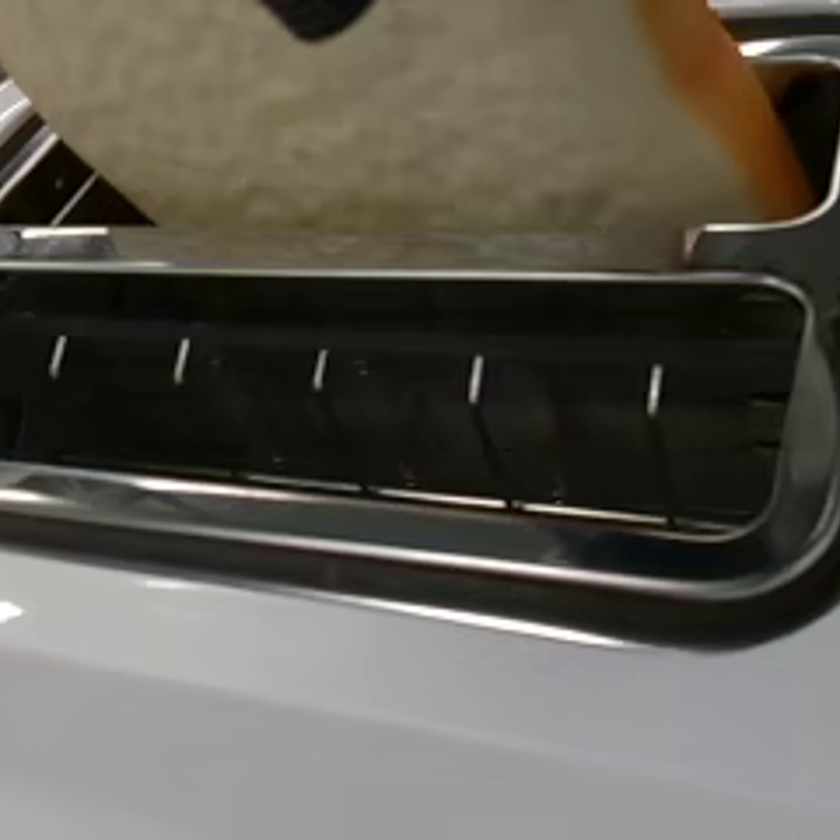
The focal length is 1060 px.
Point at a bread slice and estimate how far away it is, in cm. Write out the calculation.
Position in the image: (404, 120)
Opposite edges: (61, 134), (785, 134)
Size in pixels = 785 − 61 = 724 px
Real size ≈ 10.1 cm
Distance = focal length × real size / size in pixels = 1060 × 10.1 / 724 = 14.8 cm
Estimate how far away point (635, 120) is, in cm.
12.9
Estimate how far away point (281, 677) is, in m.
0.10
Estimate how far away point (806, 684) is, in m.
0.09
